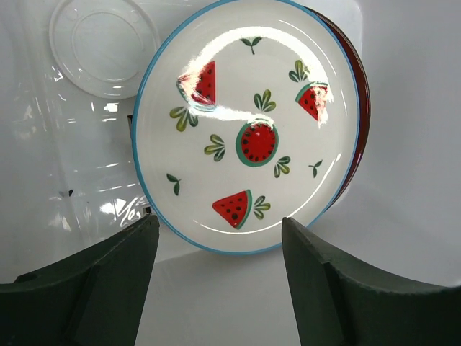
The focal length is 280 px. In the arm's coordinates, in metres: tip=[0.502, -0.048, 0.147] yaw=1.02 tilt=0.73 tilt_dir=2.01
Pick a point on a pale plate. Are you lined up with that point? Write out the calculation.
Pale plate: at (223, 197)
Where the gripper would land if it went straight down: (177, 184)
Error right in the picture ≈ 0.040 m
Error up in the picture ≈ -0.017 m
Picture right, in the arm's axes = (cos(yaw), sin(yaw)) = (cos(1.02), sin(1.02)) = (0.523, 0.852)
Picture up, in the arm's axes = (-sin(yaw), cos(yaw)) = (-0.852, 0.523)
Move = error right * picture right + error up * picture up = 0.040 * (0.523, 0.852) + (-0.017) * (-0.852, 0.523) = (0.035, 0.025) m
Goal = tip + move = (0.502, -0.048) + (0.035, 0.025) = (0.537, -0.023) m
Length of the move = sqrt(0.035^2 + 0.025^2) = 0.043 m
Lined up (within 0.02 m)? 0.043 >= 0.02, so no
